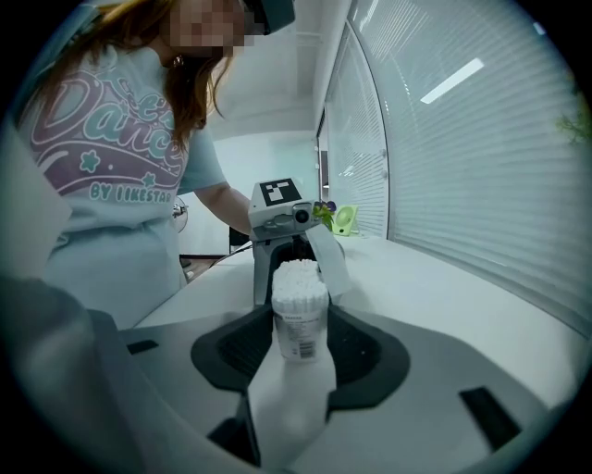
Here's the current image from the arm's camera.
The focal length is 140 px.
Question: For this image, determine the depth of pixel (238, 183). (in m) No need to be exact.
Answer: around 2.44m

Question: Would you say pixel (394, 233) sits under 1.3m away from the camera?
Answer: yes

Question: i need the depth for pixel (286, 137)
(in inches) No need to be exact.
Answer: around 89in

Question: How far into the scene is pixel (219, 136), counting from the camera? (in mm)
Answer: around 2220mm

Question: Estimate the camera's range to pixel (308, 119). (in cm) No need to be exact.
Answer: around 218cm

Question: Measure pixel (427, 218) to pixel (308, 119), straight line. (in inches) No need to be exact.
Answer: around 111in

